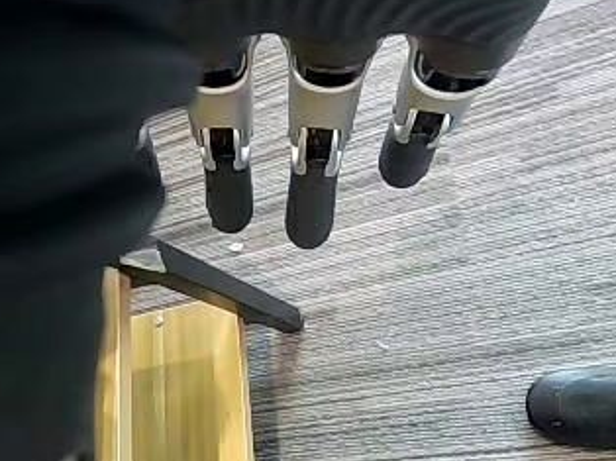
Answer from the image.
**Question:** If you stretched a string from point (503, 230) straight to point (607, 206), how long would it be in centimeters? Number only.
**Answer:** 8.9

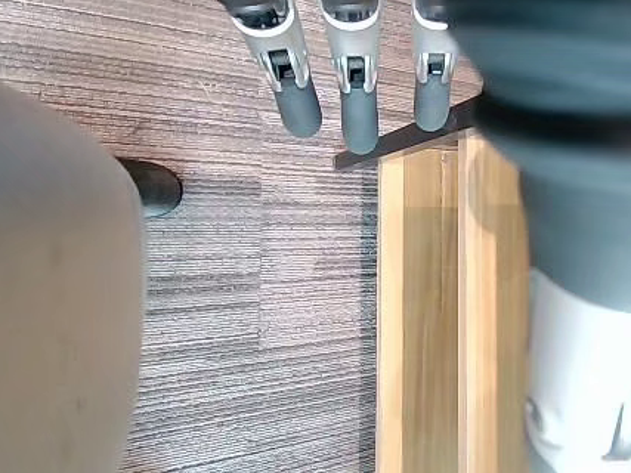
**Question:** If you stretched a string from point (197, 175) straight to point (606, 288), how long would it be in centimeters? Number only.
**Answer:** 52.4

